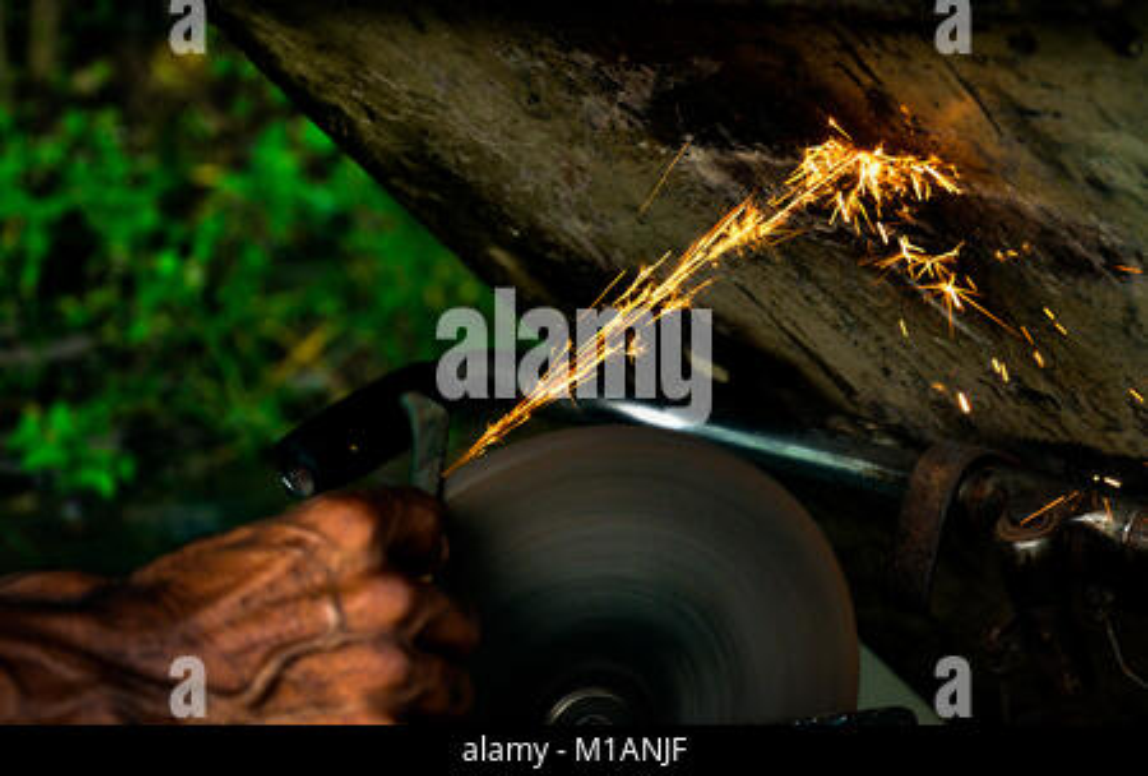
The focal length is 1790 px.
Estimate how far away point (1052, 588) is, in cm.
80.2
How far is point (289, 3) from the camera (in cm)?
86.4
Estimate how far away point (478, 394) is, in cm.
92.7
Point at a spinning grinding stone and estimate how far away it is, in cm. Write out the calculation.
Pixel: (644, 585)
Endpoints: (450, 529), (853, 641)
Size in the image = √((853 − 450)² + (641 − 529)²) = 418 px
Real size ≈ 19.0 cm
Depth = focal length × real size / size in the image = 1790 × 19.0 / 418 = 81.4 cm
